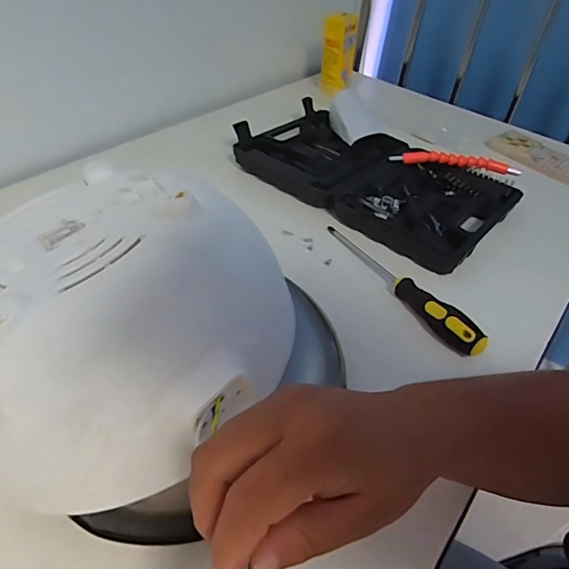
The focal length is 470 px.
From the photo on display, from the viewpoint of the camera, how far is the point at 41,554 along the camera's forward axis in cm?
29.1

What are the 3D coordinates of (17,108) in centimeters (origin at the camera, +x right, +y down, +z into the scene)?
(-57.9, -38.3, 103.4)

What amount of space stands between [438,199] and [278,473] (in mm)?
520

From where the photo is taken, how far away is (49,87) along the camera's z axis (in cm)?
102.2

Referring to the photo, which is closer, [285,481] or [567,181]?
[285,481]

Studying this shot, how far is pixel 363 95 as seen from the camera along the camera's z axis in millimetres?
911

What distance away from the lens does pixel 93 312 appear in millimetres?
234

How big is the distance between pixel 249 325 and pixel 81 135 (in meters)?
1.007

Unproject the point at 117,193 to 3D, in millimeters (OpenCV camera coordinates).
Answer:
(-112, -62, 320)

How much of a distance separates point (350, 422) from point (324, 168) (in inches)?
20.10

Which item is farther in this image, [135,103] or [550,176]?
[135,103]

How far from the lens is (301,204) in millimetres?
608

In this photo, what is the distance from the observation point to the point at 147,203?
29.1cm

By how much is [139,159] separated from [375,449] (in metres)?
0.580

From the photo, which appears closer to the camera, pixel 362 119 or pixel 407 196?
pixel 407 196

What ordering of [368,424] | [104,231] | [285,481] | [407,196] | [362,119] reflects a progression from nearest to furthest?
[285,481] < [368,424] < [104,231] < [407,196] < [362,119]

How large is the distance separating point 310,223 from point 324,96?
0.457 metres

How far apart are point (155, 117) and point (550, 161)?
0.839 metres

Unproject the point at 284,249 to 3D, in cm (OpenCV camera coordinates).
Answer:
(0.0, -4.0, 54.1)

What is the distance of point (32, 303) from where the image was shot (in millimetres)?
240

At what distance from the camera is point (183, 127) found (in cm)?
77.1

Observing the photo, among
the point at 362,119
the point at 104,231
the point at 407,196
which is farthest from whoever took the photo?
the point at 362,119

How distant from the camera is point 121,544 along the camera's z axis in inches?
11.71
